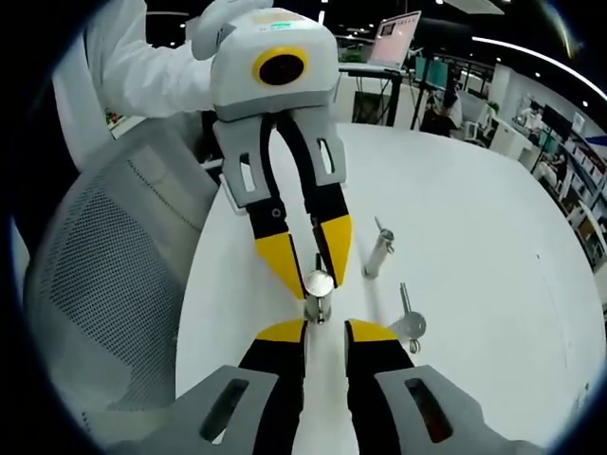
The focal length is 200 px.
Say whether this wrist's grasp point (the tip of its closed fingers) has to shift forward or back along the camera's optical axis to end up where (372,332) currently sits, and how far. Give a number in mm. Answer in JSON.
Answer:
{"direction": "back", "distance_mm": 31}

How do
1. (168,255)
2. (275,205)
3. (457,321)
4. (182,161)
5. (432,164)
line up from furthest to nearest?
1. (432,164)
2. (182,161)
3. (168,255)
4. (457,321)
5. (275,205)

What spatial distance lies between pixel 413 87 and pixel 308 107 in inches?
80.90

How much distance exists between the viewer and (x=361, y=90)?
1.558 metres

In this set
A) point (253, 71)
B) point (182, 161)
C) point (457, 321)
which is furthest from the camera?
point (182, 161)

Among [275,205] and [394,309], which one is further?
[394,309]

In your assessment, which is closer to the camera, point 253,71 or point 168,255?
point 253,71

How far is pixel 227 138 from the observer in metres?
0.111

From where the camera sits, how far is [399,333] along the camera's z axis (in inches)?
4.49

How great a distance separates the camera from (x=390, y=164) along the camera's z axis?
14.03 inches

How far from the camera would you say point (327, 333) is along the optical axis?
0.166 meters

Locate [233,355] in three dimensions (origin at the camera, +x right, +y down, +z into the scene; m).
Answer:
(-0.075, 0.112, 0.147)

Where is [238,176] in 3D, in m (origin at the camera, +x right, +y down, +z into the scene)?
(-0.047, -0.034, 0.114)

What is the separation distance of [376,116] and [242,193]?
221.9 centimetres

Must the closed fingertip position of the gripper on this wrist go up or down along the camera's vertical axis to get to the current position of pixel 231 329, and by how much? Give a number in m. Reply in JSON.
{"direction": "down", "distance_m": 0.030}

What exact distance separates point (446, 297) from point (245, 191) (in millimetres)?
224

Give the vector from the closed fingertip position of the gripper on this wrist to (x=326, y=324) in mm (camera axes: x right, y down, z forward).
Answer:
(6, 23, 46)

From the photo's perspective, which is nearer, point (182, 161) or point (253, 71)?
point (253, 71)

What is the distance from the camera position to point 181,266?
217 millimetres

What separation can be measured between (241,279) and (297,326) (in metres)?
0.118

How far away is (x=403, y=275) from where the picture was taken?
0.205 meters

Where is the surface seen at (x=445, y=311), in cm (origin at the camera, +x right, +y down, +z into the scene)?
(14.0, 8.5, 17.4)

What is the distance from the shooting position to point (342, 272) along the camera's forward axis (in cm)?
13.1

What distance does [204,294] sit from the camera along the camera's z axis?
0.185 meters

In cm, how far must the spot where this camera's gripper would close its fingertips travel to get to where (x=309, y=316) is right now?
4.2

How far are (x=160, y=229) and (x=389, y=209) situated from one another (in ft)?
1.016

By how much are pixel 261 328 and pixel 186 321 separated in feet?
0.275
